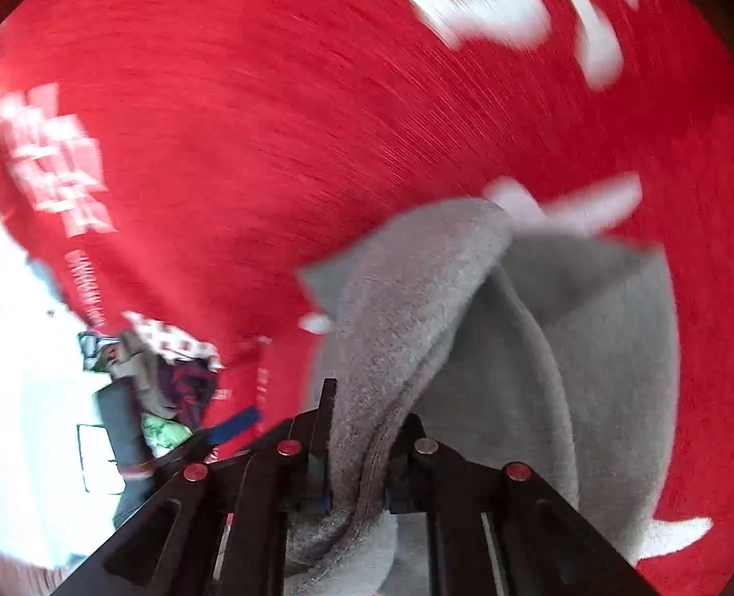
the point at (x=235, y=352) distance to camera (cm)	56
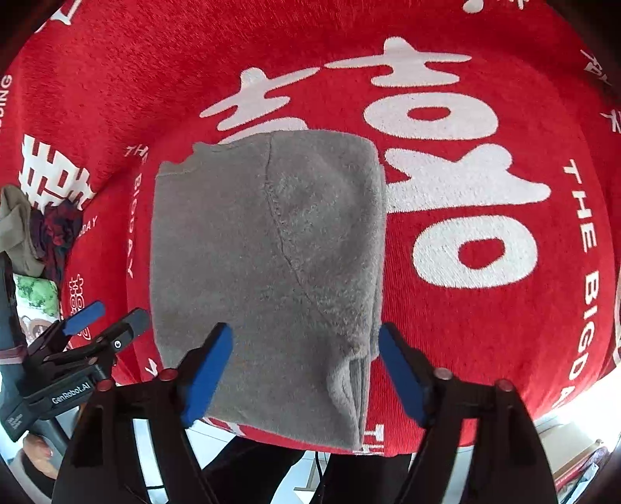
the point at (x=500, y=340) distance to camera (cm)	15
